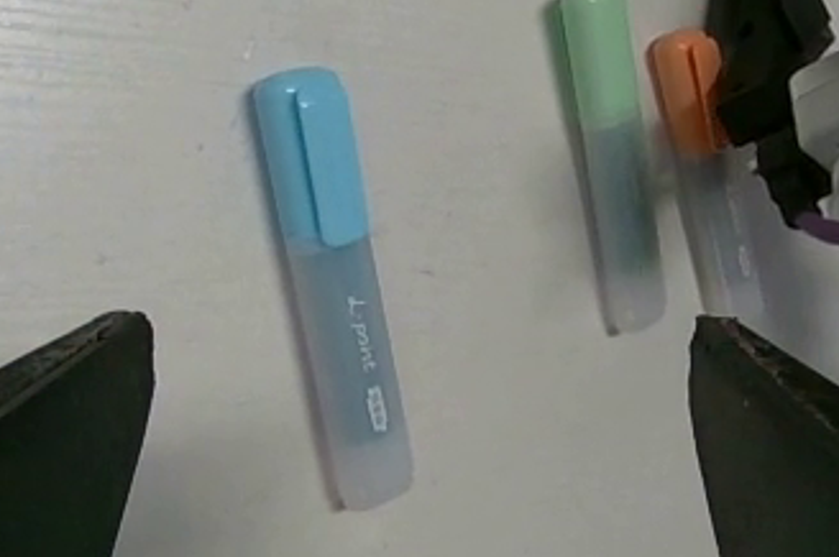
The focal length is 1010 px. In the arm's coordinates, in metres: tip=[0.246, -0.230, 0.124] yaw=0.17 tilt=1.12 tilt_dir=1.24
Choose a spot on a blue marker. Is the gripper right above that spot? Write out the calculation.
Blue marker: pixel (303, 111)
Where the gripper would land: (91, 303)
Error right in the picture ≈ 0.046 m
Error up in the picture ≈ 0.047 m
Picture right, in the arm's axes = (cos(yaw), sin(yaw)) = (cos(0.17), sin(0.17)) = (0.986, 0.169)
Picture up, in the arm's axes = (-sin(yaw), cos(yaw)) = (-0.169, 0.986)
Move = error right * picture right + error up * picture up = 0.046 * (0.986, 0.169) + 0.047 * (-0.169, 0.986) = (0.037, 0.054) m
New position = tip + move = (0.246, -0.230) + (0.037, 0.054) = (0.283, -0.176) m
Distance to move = sqrt(0.037^2 + 0.054^2) = 0.065 m
Lined up (within 0.02 m)? 0.065 >= 0.02, so no
